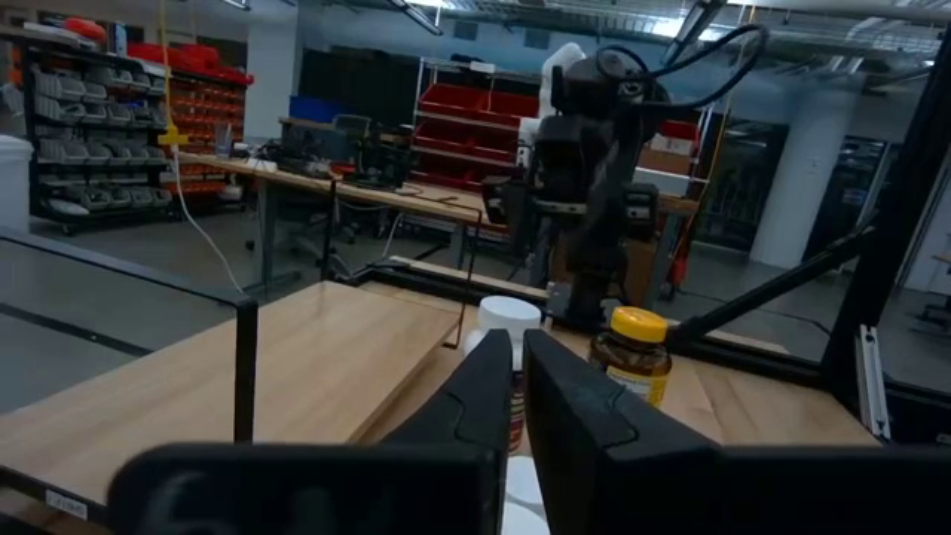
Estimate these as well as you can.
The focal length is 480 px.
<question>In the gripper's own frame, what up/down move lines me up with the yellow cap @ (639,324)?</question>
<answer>12.5 centimeters down</answer>
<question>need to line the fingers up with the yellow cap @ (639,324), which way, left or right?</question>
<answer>Right</answer>
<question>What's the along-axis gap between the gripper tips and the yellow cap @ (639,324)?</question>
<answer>About 27.1 centimeters</answer>
